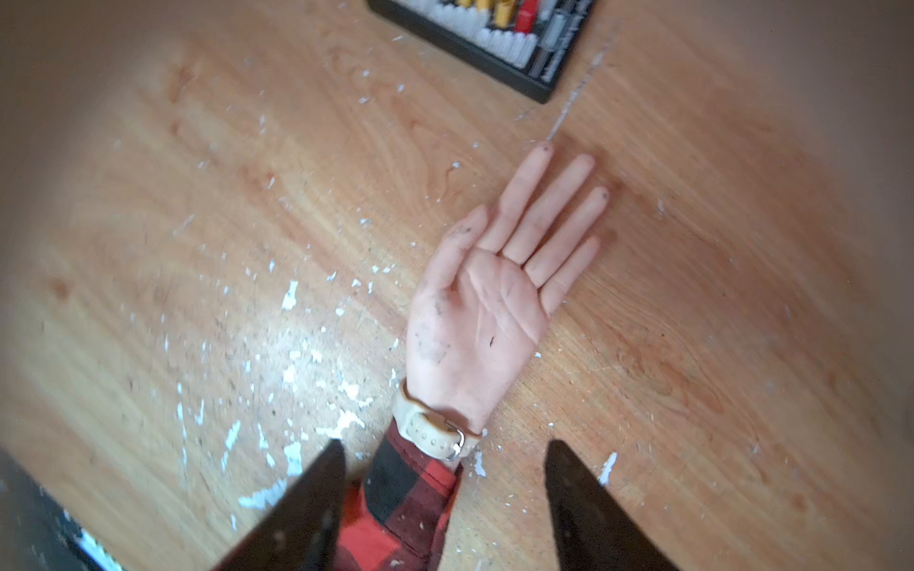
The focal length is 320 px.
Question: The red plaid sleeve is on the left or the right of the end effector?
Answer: left

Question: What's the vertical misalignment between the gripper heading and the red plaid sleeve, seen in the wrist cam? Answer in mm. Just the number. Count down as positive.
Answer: 99

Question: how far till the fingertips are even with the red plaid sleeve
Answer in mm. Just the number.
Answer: 43

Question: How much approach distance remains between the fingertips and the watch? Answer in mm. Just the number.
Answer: 58

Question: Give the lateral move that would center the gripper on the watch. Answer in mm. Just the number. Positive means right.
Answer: -3

